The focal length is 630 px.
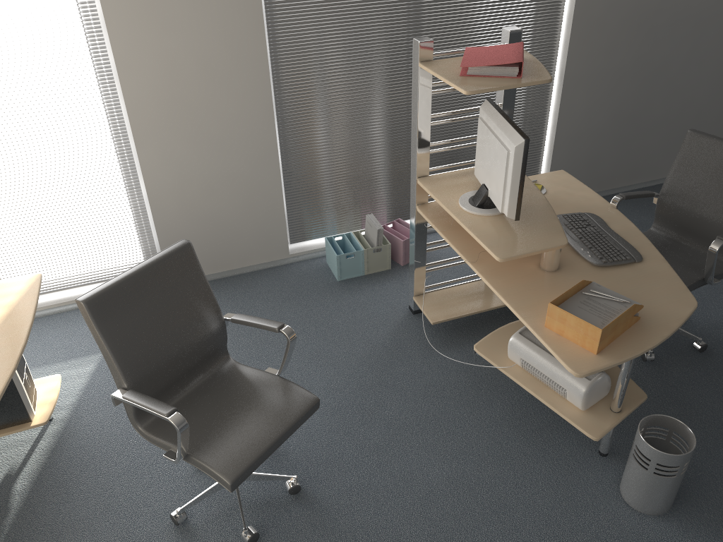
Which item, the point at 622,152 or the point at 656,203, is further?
the point at 622,152

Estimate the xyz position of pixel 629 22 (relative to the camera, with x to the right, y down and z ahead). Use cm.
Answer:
(179, -166, 418)

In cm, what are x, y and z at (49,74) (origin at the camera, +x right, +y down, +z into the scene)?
(-160, -101, 321)

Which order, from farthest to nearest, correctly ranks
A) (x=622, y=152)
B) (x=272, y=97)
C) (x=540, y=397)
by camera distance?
1. (x=622, y=152)
2. (x=272, y=97)
3. (x=540, y=397)

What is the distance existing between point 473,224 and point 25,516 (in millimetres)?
2288

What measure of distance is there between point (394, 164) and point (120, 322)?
2.43 meters

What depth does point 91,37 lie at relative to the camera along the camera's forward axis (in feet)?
10.8

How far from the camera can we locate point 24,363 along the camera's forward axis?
290 centimetres

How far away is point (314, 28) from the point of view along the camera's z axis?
3.56 m

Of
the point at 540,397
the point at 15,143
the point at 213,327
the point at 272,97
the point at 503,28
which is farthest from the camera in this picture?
the point at 272,97

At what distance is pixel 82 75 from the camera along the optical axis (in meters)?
3.27

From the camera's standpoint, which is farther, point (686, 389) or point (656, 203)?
point (656, 203)

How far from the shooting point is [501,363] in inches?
115

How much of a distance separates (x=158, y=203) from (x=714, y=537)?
127 inches

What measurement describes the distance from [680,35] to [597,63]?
683 millimetres

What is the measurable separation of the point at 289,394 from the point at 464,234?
1188 mm

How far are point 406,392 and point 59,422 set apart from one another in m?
1.72

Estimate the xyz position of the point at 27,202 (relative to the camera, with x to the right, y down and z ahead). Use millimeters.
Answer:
(-1871, -382, 3512)

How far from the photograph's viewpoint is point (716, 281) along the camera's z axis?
3018 millimetres

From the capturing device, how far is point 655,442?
2606mm

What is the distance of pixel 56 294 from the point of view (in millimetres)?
3897

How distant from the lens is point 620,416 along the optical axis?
2638 millimetres

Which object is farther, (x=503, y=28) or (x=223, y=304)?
(x=223, y=304)
